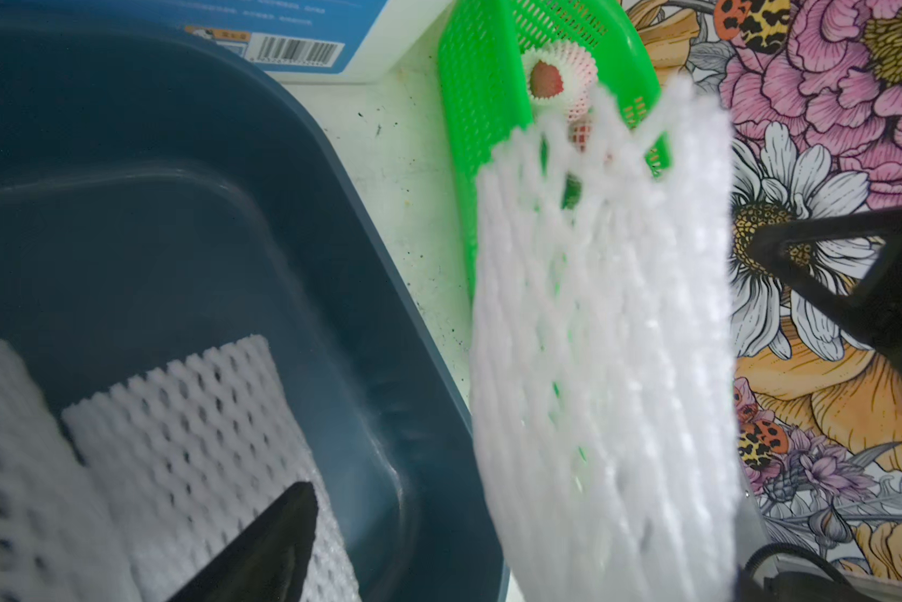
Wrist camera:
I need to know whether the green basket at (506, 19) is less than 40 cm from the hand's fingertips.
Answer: yes
